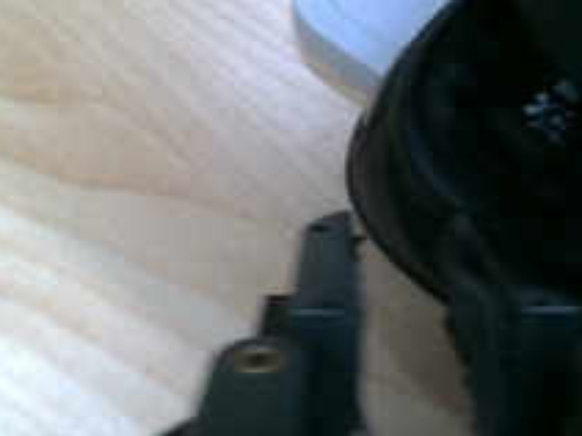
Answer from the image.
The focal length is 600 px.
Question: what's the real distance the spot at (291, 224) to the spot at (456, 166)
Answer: 6.8 cm.

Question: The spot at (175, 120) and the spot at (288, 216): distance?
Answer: 4.1 cm.

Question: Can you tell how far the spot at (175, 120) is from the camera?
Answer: 16.3 cm.

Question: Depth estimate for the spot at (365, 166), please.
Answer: 10.5 cm.

